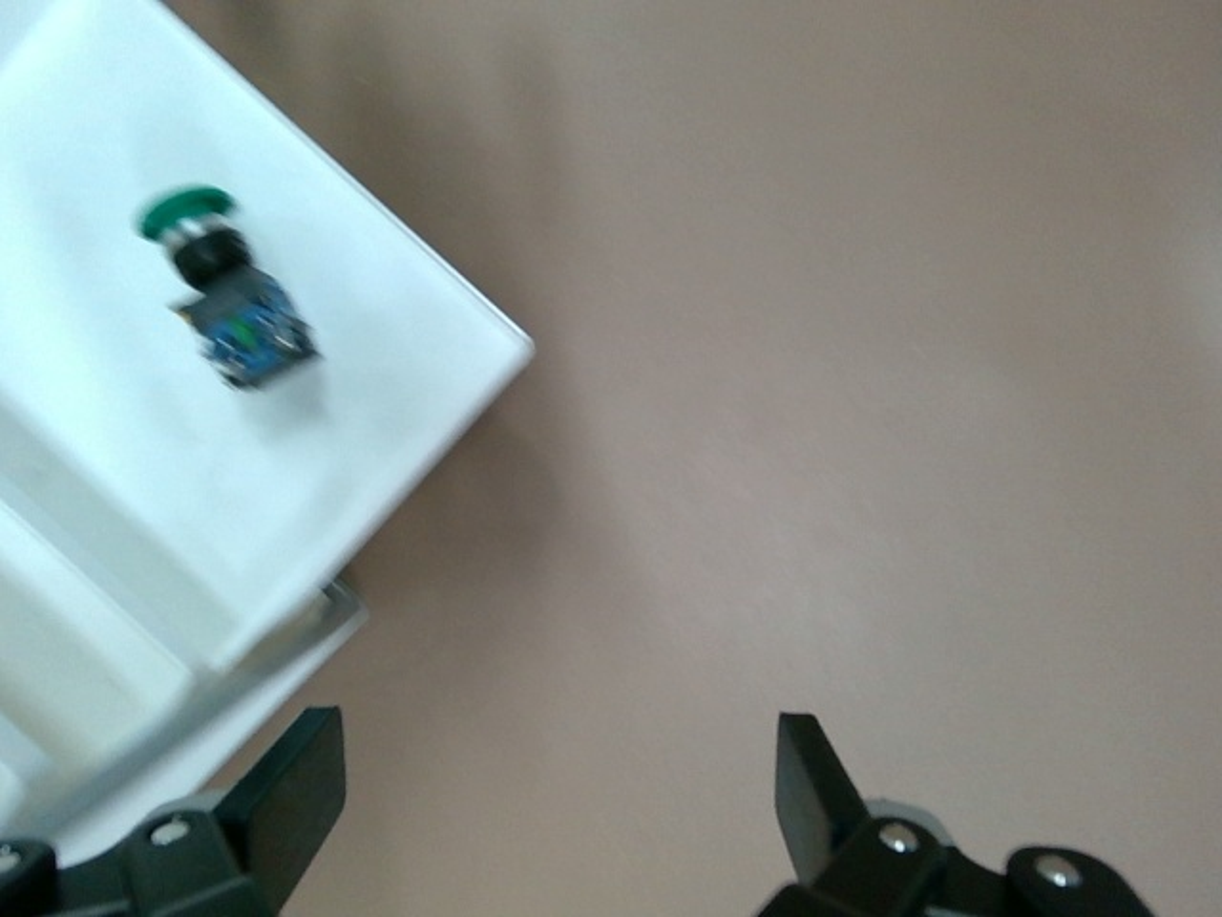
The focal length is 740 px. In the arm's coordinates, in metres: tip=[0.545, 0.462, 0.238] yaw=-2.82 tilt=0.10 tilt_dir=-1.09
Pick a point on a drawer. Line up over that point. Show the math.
Drawer: at (115, 440)
Where the gripper would land: (598, 561)
Error right in the picture: about -0.223 m
Error up in the picture: about 0.068 m
Picture right, in the arm's axes = (cos(yaw), sin(yaw)) = (cos(-2.82), sin(-2.82)) = (-0.949, -0.316)
Picture up, in the arm's axes = (-sin(yaw), cos(yaw)) = (0.316, -0.949)
Move = error right * picture right + error up * picture up = -0.223 * (-0.949, -0.316) + 0.068 * (0.316, -0.949) = (0.233, 0.006) m
Target = tip + move = (0.545, 0.462) + (0.233, 0.006) = (0.778, 0.468) m
Distance to move = sqrt(0.233^2 + 0.006^2) = 0.233 m
Lined up before moving (within 0.02 m)? 0.233 >= 0.02, so no
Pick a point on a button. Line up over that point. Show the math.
Button: at (224, 287)
Where the gripper would land: (598, 561)
Error right in the picture: about -0.150 m
Error up in the picture: about 0.130 m
Picture right, in the arm's axes = (cos(yaw), sin(yaw)) = (cos(-2.82), sin(-2.82)) = (-0.949, -0.316)
Picture up, in the arm's axes = (-sin(yaw), cos(yaw)) = (0.316, -0.949)
Move = error right * picture right + error up * picture up = -0.150 * (-0.949, -0.316) + 0.130 * (0.316, -0.949) = (0.183, -0.076) m
Target = tip + move = (0.545, 0.462) + (0.183, -0.076) = (0.728, 0.386) m
Distance to move = sqrt(0.183^2 + (-0.076)^2) = 0.198 m
Lined up before moving (within 0.02 m)? 0.198 >= 0.02, so no
